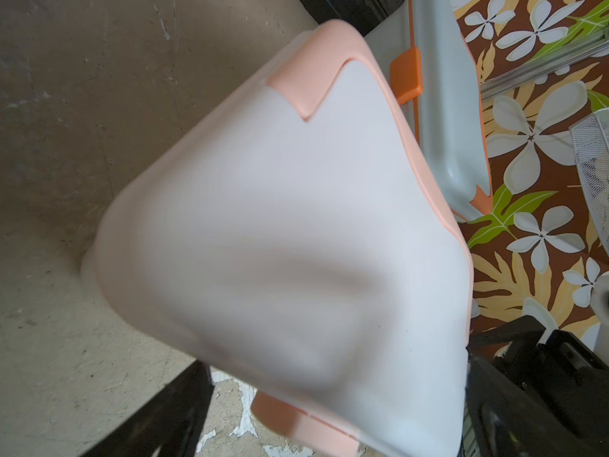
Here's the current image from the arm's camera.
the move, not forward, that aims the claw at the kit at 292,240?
Left: 16 millimetres and up: 47 millimetres.

